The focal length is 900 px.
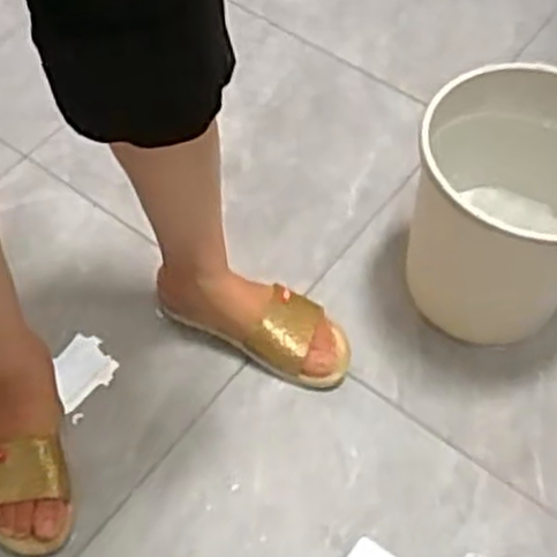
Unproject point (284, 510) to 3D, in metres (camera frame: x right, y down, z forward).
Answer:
(0.005, 0.233, 0.921)

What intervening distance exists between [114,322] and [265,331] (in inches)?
7.64

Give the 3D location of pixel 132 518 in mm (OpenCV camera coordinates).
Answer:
(-149, 243, 917)

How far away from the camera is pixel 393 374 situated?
1.02 meters

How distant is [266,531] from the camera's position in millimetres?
910

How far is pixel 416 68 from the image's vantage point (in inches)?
51.56

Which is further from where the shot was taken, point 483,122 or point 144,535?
point 483,122

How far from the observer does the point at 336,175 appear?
1178 mm

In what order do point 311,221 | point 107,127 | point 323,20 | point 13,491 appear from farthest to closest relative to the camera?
point 323,20 > point 311,221 > point 13,491 > point 107,127

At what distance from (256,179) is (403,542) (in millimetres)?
493

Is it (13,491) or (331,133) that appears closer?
(13,491)

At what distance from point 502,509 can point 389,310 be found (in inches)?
10.12

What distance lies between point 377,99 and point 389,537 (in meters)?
0.62

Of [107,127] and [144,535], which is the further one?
[144,535]

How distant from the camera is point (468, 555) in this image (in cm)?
90.1

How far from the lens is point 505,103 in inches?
40.75

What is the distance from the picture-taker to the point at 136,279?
1.07 meters

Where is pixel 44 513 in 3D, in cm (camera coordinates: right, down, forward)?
(-22.6, 22.6, 86.7)

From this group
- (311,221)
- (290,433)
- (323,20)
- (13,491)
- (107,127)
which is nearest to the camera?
(107,127)

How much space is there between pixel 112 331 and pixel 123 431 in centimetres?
13.0

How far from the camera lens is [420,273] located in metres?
1.04

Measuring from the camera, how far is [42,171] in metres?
1.14

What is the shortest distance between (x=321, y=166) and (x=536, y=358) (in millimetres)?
361
